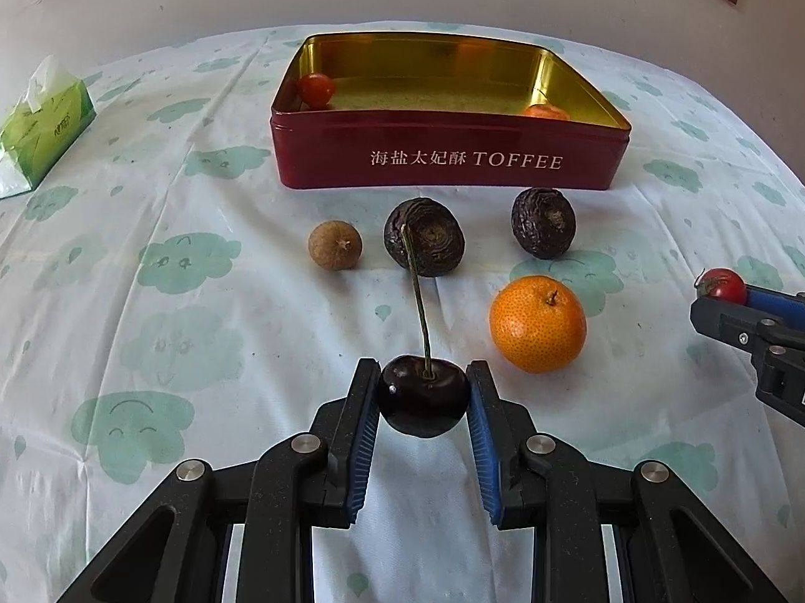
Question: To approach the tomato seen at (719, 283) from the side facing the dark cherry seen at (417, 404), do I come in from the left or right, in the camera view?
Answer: left

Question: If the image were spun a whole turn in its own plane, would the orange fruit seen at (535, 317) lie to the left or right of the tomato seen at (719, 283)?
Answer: left

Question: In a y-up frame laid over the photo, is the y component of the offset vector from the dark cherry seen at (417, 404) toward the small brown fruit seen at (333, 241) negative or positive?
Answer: positive

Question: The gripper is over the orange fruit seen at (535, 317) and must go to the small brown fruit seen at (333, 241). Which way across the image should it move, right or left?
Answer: left

